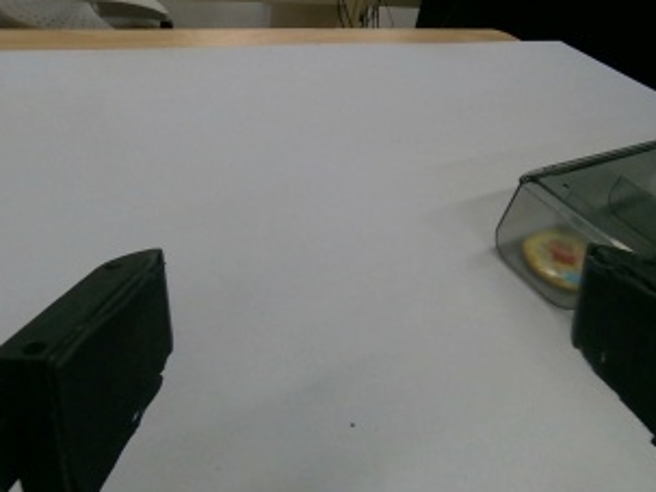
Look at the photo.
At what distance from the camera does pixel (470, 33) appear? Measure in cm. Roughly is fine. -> 66 centimetres.
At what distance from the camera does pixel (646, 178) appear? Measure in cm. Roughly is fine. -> 34 centimetres.
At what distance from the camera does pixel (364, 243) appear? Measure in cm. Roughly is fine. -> 25 centimetres.
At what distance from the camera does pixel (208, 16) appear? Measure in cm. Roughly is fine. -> 206 centimetres.
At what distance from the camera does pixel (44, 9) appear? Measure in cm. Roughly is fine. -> 155 centimetres.
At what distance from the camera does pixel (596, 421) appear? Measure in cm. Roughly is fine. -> 20 centimetres.
